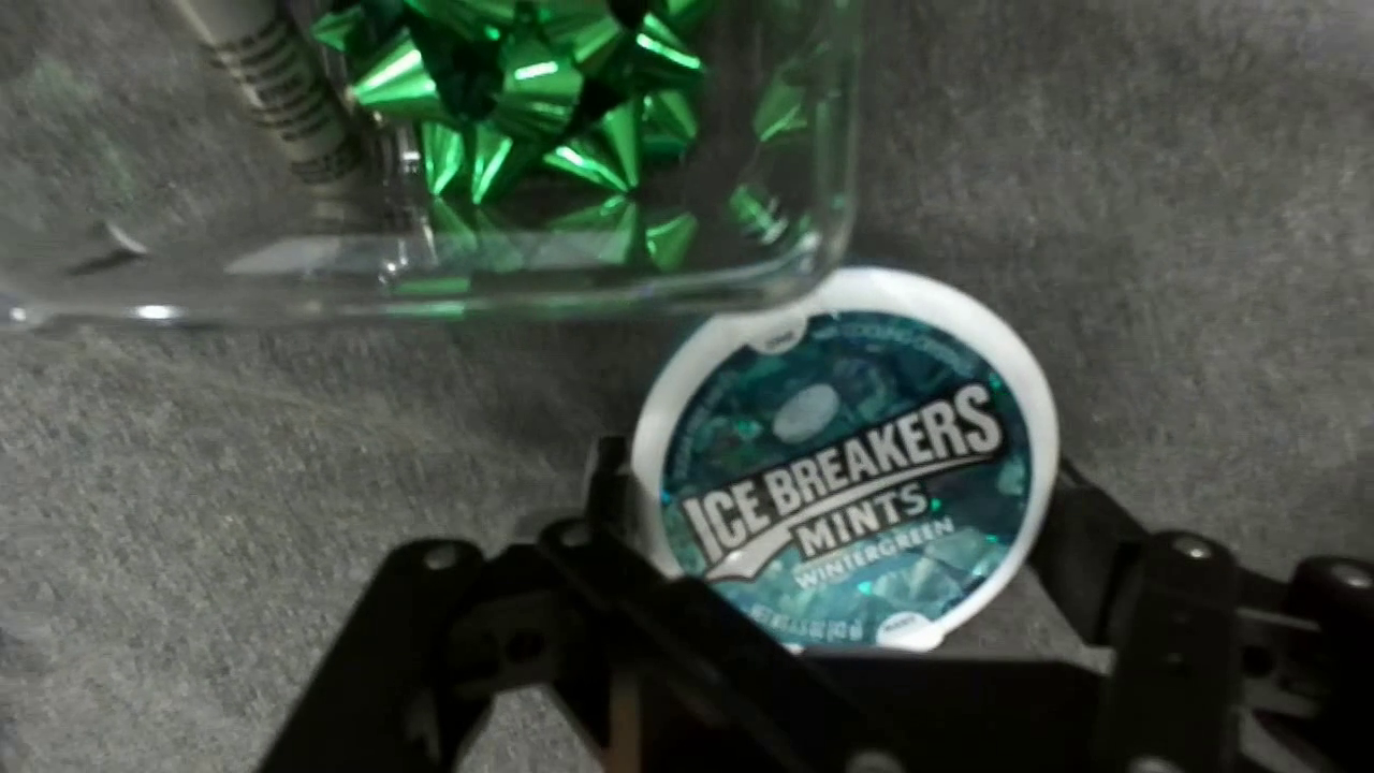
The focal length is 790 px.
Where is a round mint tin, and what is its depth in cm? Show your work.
Pixel: (846, 457)
Edges: (678, 351), (1024, 558)
Apparent size = sqrt((1024 - 678)^2 + (558 - 351)^2) = 403 px
Physical size ≈ 7.8 cm
Distance from the camera = focal length * physical size / apparent size = 790 * 7.8 / 403 = 15.3 cm
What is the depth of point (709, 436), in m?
0.142
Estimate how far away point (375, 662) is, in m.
0.090
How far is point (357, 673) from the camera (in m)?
0.088
